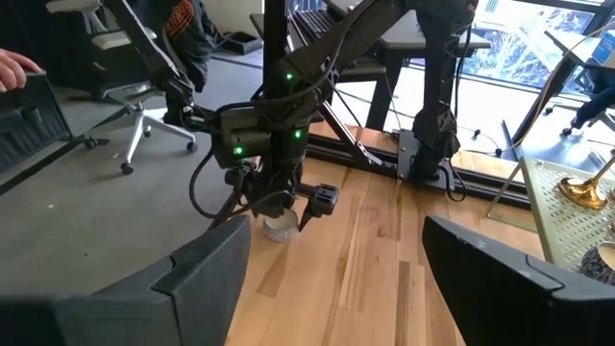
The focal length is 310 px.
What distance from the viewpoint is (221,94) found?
2.636 m

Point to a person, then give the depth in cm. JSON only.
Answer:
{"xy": [183, 28], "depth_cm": 153.7}

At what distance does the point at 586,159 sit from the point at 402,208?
2.814m

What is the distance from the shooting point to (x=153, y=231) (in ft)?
5.064

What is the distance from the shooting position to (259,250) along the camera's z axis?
20.98 inches

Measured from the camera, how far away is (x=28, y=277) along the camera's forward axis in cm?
131.3

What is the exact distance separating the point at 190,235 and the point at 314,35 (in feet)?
3.603

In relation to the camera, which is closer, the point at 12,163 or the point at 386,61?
the point at 386,61

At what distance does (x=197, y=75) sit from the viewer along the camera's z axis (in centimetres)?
175.9

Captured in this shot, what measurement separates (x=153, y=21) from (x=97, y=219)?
3.456 feet

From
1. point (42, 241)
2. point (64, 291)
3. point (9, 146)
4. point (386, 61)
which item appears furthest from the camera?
point (9, 146)

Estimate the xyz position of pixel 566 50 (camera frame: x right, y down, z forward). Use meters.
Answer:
(1.716, -0.834, 2.093)

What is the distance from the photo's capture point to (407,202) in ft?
2.175

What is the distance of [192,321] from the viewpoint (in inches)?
2.56

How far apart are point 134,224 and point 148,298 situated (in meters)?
1.762

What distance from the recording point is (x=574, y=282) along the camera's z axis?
62mm

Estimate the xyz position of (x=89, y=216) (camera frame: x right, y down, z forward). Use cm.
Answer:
(-114.4, 22.2, 157.8)

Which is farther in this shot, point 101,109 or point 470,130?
point 470,130
